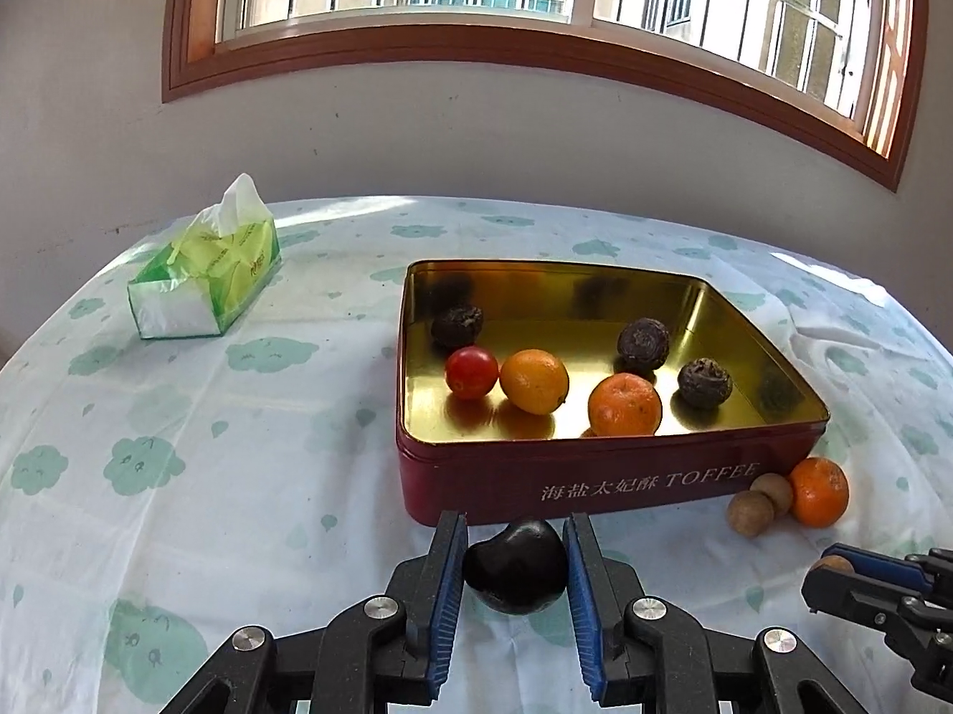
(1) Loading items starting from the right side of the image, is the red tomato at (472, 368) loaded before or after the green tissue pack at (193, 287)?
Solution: before
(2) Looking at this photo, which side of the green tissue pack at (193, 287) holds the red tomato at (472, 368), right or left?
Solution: right
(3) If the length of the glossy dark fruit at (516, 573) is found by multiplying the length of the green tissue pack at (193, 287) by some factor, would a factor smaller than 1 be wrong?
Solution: no
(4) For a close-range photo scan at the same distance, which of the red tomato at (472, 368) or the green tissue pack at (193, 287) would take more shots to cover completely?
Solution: the green tissue pack
